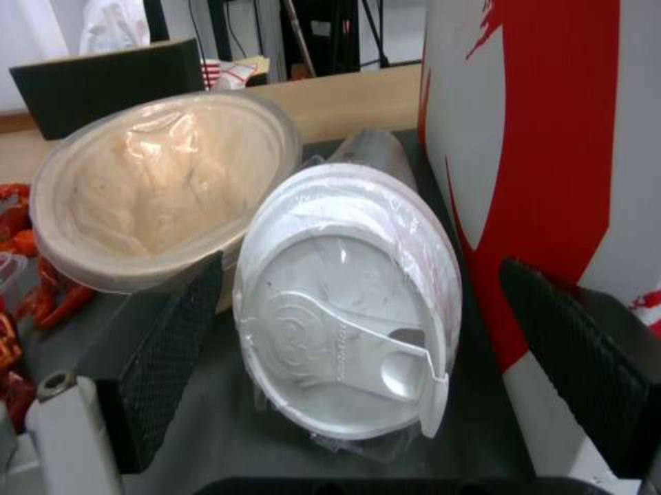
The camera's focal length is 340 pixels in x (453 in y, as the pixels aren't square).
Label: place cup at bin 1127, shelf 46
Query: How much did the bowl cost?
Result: Can't tell from the photo.
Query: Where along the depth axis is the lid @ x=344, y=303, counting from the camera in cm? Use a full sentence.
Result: The z-distance from the camera to the lid @ x=344, y=303 is 11 centimeters.
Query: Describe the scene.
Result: A white-lidded cup wrapped in clear plastic lies between two dark gripper fingers, with its lid facing the camera. A pale, plastic-covered bowl is to its left, beside some red-orange objects, and a large red and white item stands on the right. Behind them are a light wooden surface and some clutter.
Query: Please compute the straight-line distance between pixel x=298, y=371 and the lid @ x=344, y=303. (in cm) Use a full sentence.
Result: Between pixel x=298, y=371 and the lid @ x=344, y=303, the distance is 3 centimeters.
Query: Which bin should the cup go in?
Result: The cup should go in bin 1127.
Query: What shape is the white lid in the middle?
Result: Round.
